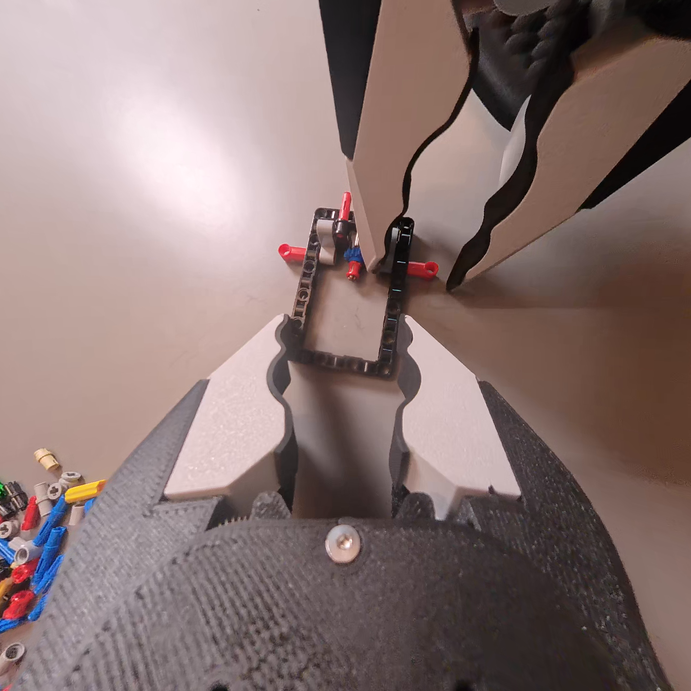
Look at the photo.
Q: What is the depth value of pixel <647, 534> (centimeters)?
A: Approximately 12.7 centimeters
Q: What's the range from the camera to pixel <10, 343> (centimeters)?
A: Approximately 17.0 centimeters
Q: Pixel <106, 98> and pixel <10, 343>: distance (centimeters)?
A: Approximately 18.2 centimeters
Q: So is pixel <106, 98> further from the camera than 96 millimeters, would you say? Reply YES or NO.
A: YES
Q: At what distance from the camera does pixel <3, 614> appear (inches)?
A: Approximately 5.2 inches
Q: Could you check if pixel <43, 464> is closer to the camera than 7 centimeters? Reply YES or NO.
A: NO
